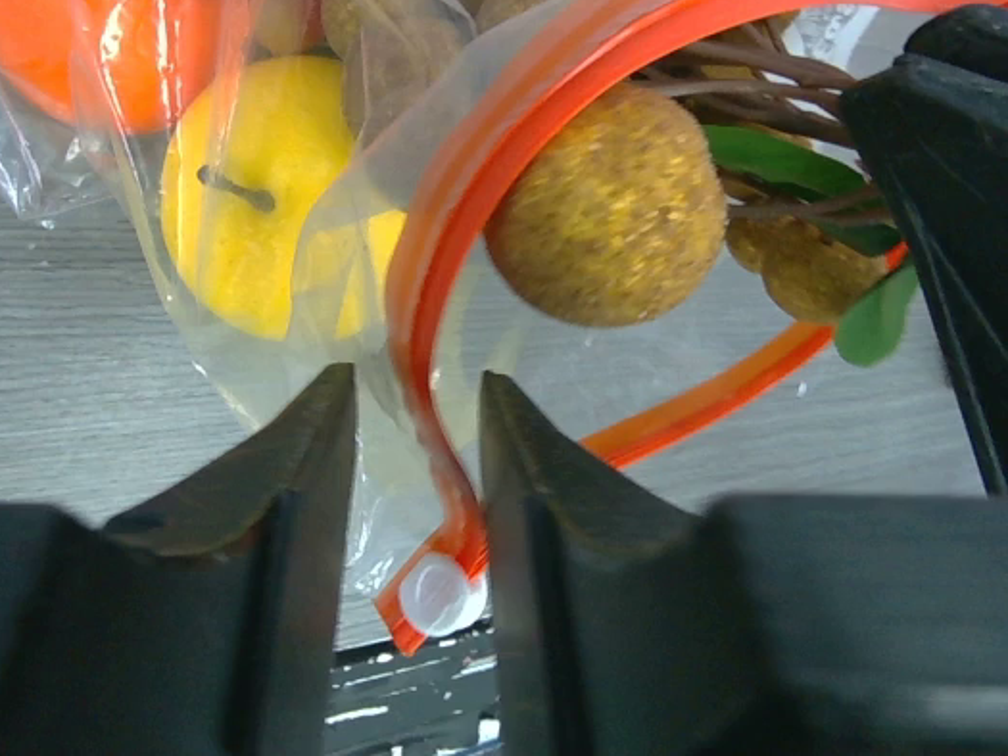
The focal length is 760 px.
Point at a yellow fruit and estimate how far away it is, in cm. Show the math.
Pixel: (605, 236)
Opposite edges: (534, 304), (704, 134)
Apparent span = √((704 − 534)² + (304 − 134)²) = 240 px
Actual span ≈ 3.8 cm
Distance = focal length × actual span ÷ apparent span = 760 × 3.8 ÷ 240 = 12.0 cm
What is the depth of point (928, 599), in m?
0.032
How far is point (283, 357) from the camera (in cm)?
27.5
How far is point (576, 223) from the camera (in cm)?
11.5
